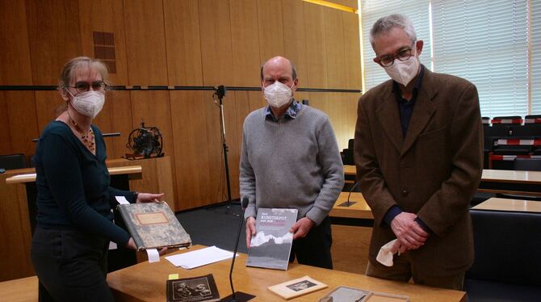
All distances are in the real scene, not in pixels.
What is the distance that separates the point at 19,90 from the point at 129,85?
1464 millimetres

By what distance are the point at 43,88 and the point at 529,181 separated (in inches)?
231

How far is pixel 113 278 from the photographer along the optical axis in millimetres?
1896

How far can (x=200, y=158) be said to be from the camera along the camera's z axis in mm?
7133

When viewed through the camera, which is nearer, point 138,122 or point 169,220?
point 169,220

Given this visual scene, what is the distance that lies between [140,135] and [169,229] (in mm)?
2933

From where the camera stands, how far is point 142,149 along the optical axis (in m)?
4.34

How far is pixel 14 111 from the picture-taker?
5391mm

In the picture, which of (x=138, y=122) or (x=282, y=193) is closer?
(x=282, y=193)

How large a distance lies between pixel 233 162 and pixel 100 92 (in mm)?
5921

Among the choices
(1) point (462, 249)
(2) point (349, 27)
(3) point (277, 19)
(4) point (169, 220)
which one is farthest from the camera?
(2) point (349, 27)

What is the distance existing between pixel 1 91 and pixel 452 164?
5646 mm

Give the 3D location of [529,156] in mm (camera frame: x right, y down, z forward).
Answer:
(4101, 83, 6562)

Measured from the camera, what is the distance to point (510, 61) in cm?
839

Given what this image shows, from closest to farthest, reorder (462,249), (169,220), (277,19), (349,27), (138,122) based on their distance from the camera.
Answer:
(462,249)
(169,220)
(138,122)
(277,19)
(349,27)

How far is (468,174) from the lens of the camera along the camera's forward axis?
4.71 ft

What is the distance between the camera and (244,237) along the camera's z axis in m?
5.19

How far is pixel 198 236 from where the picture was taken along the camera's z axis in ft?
17.3

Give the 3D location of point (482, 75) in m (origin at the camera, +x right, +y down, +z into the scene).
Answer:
(4.49, -1.60, 8.78)

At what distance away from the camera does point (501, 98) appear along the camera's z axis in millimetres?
8594

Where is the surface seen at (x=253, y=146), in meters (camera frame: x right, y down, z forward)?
(-0.08, -0.02, 2.09)

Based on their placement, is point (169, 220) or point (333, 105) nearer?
point (169, 220)

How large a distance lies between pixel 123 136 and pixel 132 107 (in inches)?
18.3
